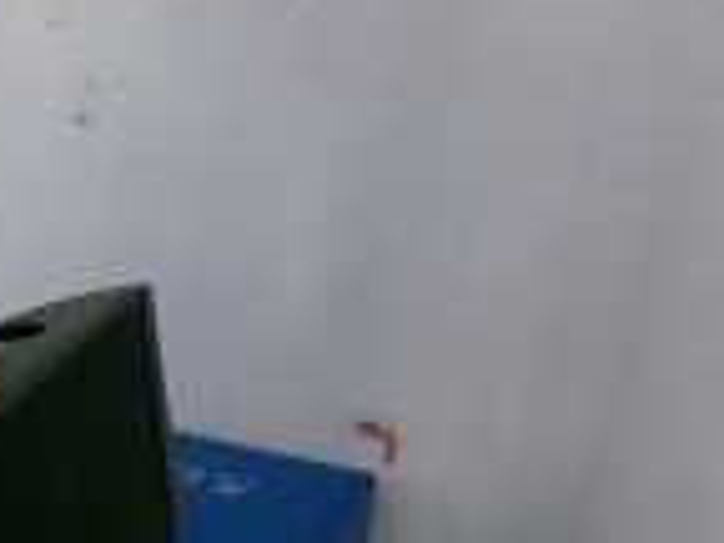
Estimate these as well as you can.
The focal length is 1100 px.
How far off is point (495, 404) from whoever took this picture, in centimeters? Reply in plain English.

From the viewpoint of this photo, point (495, 404) is 23.5 cm away.

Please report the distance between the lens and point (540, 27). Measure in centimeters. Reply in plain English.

The z-distance from the camera to point (540, 27) is 22.8 cm.

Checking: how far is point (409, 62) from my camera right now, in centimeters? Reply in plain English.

The z-distance from the camera to point (409, 62) is 23.4 cm.

